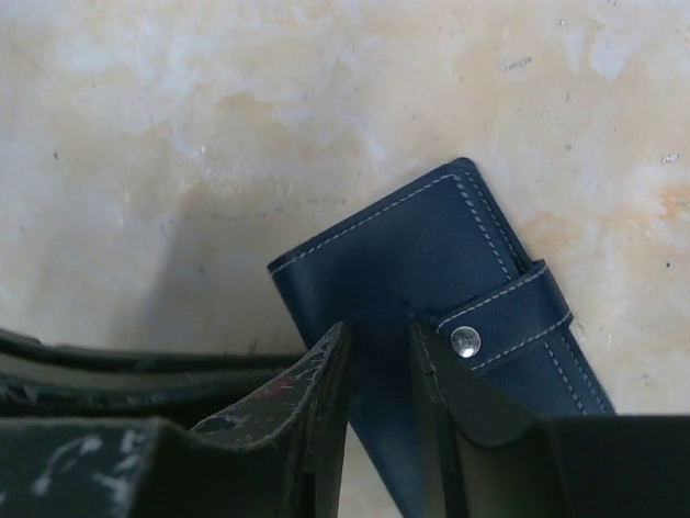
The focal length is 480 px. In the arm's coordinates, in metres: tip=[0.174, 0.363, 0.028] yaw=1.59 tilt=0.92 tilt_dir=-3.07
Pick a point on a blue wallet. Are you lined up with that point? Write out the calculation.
Blue wallet: pixel (422, 260)
Spot straight below the gripper: (384, 329)
Offset right in the picture ≈ 0.012 m
Offset up in the picture ≈ 0.023 m
Picture right, in the arm's axes = (cos(yaw), sin(yaw)) = (cos(1.59), sin(1.59)) = (-0.019, 1.000)
Picture up, in the arm's axes = (-sin(yaw), cos(yaw)) = (-1.000, -0.019)
Move = offset right × picture right + offset up × picture up = 0.012 × (-0.019, 1.000) + 0.023 × (-1.000, -0.019) = (-0.023, 0.012) m
New position = tip + move = (0.174, 0.363) + (-0.023, 0.012) = (0.151, 0.375) m
Length of the move = √((-0.023)² + 0.012²) = 0.026 m
Lined up (within 0.02 m)? 0.026 ≥ 0.02, so no
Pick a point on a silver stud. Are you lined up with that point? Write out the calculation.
Silver stud: pixel (464, 337)
Spot straight below the gripper: (384, 329)
Offset right in the picture ≈ 0.026 m
Offset up in the picture ≈ -0.002 m
Picture right, in the arm's axes = (cos(yaw), sin(yaw)) = (cos(1.59), sin(1.59)) = (-0.019, 1.000)
Picture up, in the arm's axes = (-sin(yaw), cos(yaw)) = (-1.000, -0.019)
Move = offset right × picture right + offset up × picture up = 0.026 × (-0.019, 1.000) + (-0.002) × (-1.000, -0.019) = (0.002, 0.026) m
New position = tip + move = (0.174, 0.363) + (0.002, 0.026) = (0.176, 0.389) m
Length of the move = √(0.002² + 0.026²) = 0.026 m
Lined up (within 0.02 m)? 0.026 ≥ 0.02, so no
